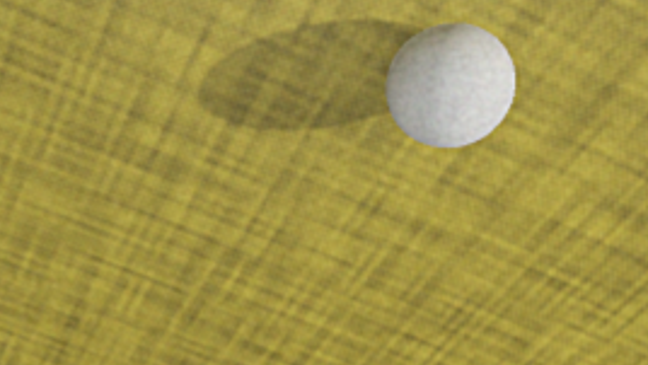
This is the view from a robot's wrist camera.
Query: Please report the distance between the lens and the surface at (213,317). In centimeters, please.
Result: The camera is 26.4 centimeters from the surface at (213,317).
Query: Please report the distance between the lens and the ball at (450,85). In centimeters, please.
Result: The camera is 19.3 centimeters from the ball at (450,85).
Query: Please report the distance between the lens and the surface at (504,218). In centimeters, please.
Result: The camera is 25.0 centimeters from the surface at (504,218).
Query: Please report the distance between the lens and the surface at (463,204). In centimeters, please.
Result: The camera is 24.6 centimeters from the surface at (463,204).
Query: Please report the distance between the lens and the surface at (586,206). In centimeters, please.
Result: The camera is 25.0 centimeters from the surface at (586,206).
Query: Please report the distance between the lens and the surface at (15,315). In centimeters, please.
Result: The camera is 25.8 centimeters from the surface at (15,315).
